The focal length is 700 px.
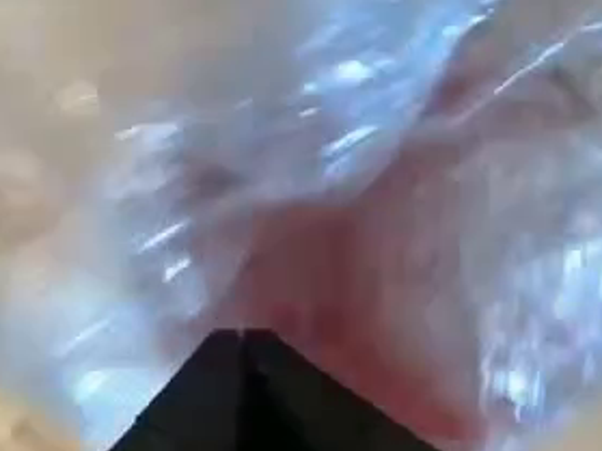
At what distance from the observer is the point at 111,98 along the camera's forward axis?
0.22 m

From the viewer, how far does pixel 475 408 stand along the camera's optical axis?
249 millimetres

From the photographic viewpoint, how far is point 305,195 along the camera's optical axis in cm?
23.5

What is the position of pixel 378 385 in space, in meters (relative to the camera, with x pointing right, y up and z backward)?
(0.026, -0.054, -0.244)

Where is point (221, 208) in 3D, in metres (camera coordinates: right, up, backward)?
(-0.027, 0.006, -0.235)

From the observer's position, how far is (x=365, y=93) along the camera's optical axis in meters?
0.23

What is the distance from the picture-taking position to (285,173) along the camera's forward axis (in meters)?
0.23

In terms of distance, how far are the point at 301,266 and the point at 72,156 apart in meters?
0.09

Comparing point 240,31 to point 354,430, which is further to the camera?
point 240,31

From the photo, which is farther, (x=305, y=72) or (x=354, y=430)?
(x=305, y=72)

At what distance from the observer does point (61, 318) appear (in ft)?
0.80

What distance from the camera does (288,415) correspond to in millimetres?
78

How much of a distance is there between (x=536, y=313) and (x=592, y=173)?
1.87 inches

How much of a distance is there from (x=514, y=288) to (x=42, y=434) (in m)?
0.18

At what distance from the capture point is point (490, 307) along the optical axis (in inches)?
9.44

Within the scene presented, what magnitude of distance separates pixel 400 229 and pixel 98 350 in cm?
11.5

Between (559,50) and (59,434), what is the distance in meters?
0.22

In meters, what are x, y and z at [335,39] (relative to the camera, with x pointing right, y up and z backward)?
(0.010, 0.057, -0.221)

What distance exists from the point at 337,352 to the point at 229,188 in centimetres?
6.7

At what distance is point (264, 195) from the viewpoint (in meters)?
0.23
